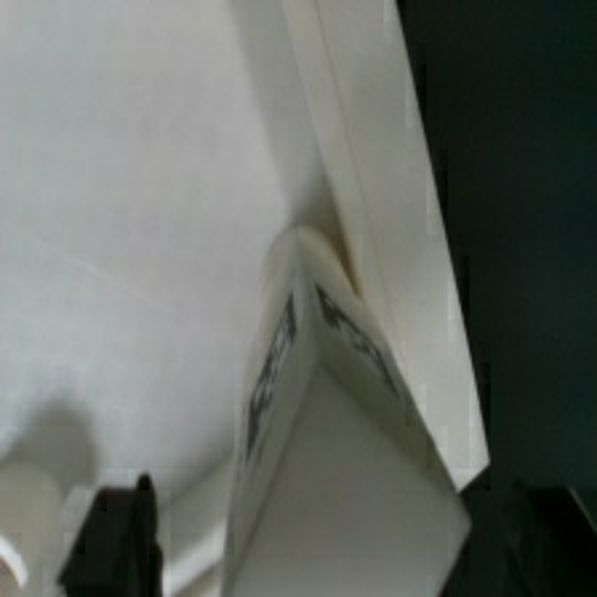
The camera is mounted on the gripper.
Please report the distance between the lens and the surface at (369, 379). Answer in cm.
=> 7.9 cm
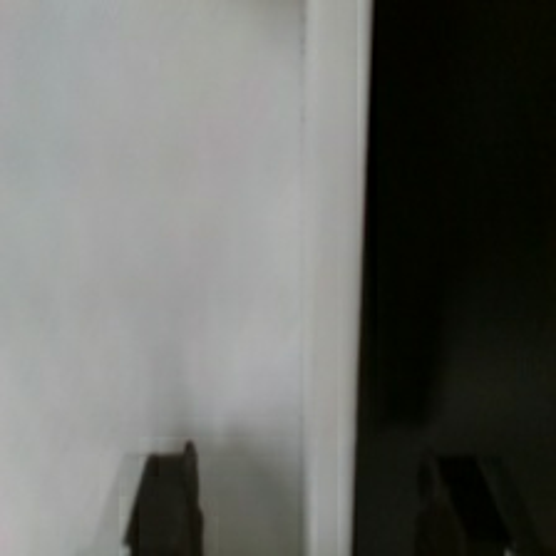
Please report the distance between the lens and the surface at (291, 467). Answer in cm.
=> 9.7 cm
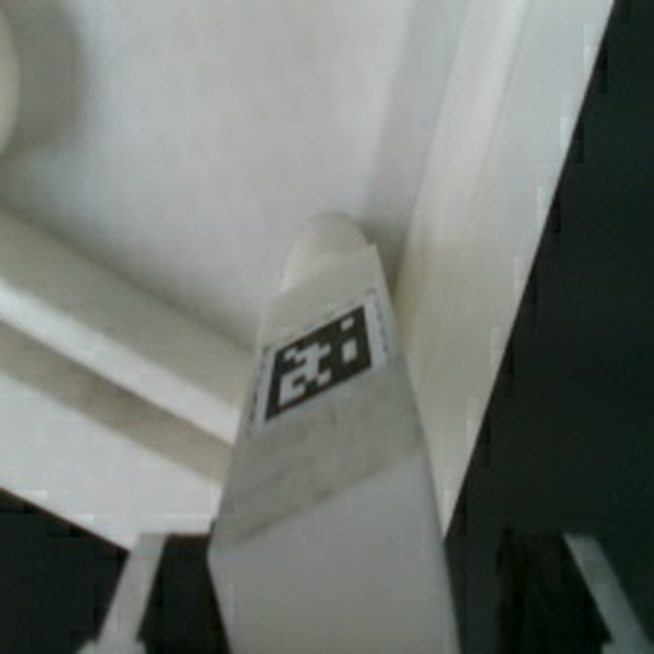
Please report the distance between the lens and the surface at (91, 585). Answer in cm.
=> 17.1 cm
